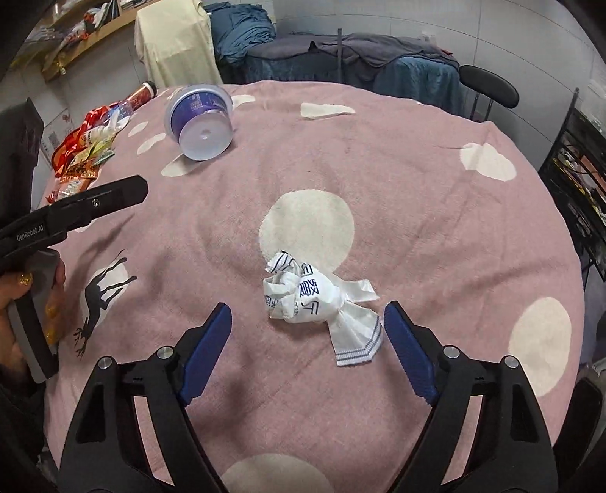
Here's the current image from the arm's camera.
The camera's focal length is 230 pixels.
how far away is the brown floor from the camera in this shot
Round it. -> I can't tell, because I don't see any brown floor.
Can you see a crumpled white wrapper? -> yes
